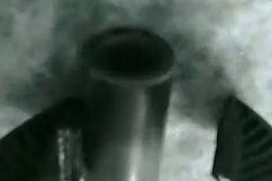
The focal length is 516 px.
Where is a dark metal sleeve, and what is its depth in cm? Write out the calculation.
Position in the image: (126, 110)
Opposite edges: (84, 115), (166, 114)
Size in pixels = √((166 - 84)² + (115 - 114)²) = 82 px
Physical size ≈ 1.7 cm
Distance from the camera = focal length · physical size / size in pixels = 516 · 1.7 / 82 = 10.7 cm
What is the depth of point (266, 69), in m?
0.114
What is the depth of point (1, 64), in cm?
10.5
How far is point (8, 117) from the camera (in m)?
0.113
